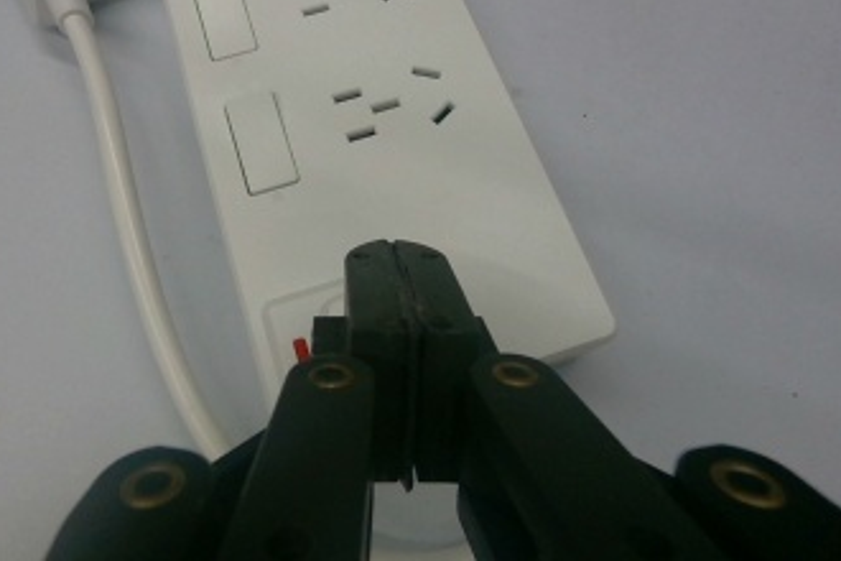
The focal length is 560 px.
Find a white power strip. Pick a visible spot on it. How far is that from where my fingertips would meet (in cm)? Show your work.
Where the fingertips would meet: at (386, 286), depth ≈ 11.2 cm
White power strip: at (365, 136), depth ≈ 14.7 cm
Forward = object depth − fingertip depth = 14.7 − 11.2 = 3.5 cm
Right of the fingertips ≈ -0.3 cm
Down from the fingertips ≈ -3.8 cm
Straight-line distance = √(forward² + right² + down²) = √(3.5² + (-0.3)² + (-3.8)²) = 5.2 cm
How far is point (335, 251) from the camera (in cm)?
13.7
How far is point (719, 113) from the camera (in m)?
0.177
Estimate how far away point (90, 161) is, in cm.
17.5
